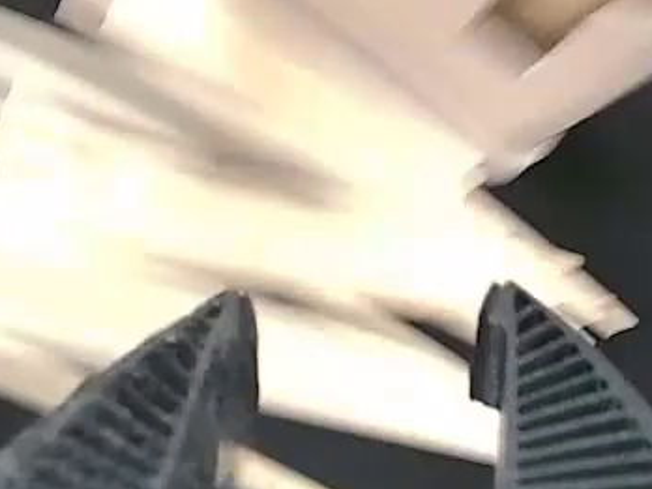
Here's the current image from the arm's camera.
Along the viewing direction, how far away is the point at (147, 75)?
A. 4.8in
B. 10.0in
B
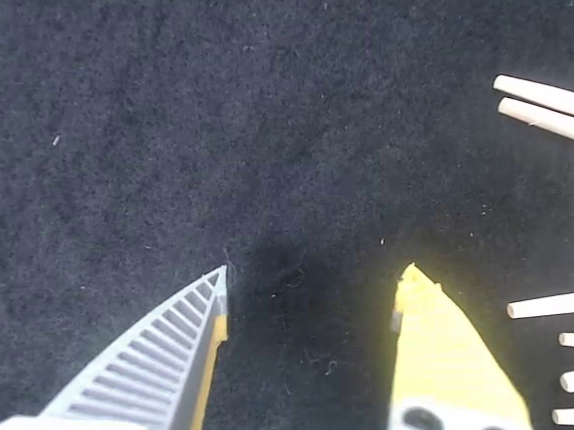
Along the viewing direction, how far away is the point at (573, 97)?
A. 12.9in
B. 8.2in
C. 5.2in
C
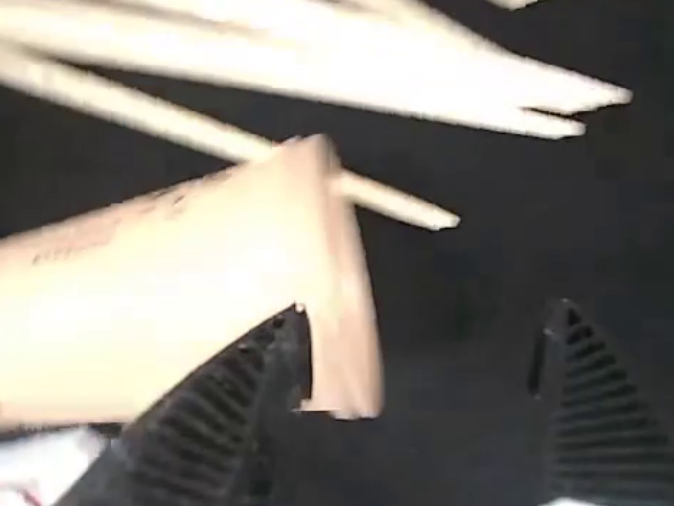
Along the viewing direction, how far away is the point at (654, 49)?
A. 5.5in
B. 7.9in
B
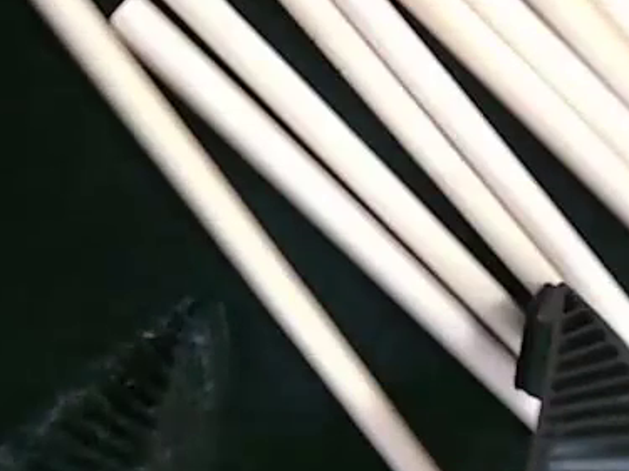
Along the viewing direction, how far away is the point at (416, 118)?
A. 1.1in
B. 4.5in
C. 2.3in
B
